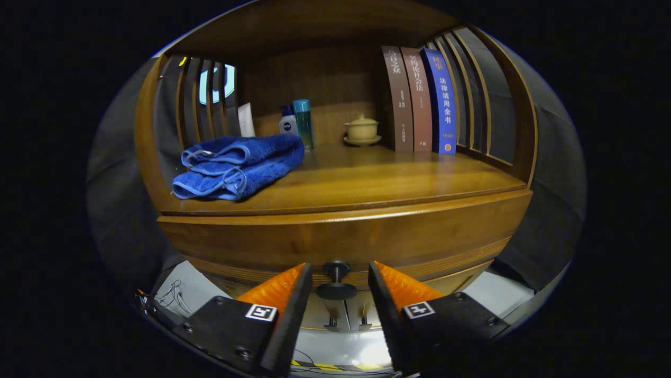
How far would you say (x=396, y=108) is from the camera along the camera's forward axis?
0.268m

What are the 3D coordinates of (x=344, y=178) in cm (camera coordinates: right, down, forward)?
(1.0, -1.4, 20.2)

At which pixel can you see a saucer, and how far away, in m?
(362, 142), 0.364 m

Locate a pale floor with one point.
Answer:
(197, 290)

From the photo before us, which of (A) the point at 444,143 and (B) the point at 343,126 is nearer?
(A) the point at 444,143

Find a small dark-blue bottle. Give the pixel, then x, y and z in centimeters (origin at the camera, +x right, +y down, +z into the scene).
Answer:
[287,123], at (-11.7, -18.5, 38.8)

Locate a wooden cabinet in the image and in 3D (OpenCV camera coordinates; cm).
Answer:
(334, 237), at (-0.1, 4.4, 13.4)

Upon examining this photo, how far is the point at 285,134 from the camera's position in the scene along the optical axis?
0.913 feet

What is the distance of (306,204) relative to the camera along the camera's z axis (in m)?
0.152

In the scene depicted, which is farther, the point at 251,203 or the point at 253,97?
the point at 253,97

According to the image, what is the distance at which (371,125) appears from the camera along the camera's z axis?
0.347 m

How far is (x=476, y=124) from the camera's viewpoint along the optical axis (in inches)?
8.82

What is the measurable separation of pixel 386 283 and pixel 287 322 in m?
0.072

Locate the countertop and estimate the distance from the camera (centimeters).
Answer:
(377,181), 18.3 centimeters

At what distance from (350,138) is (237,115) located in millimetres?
308

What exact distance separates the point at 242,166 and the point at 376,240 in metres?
0.182

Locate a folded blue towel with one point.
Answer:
(239,165)

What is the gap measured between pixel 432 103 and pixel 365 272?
0.342 m

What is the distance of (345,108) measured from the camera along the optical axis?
41.6 centimetres

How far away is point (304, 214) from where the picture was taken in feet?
0.466

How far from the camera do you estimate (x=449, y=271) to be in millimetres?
144

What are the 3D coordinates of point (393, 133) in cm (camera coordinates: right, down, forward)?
(10.9, -12.2, 29.8)

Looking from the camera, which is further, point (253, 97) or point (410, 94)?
point (253, 97)
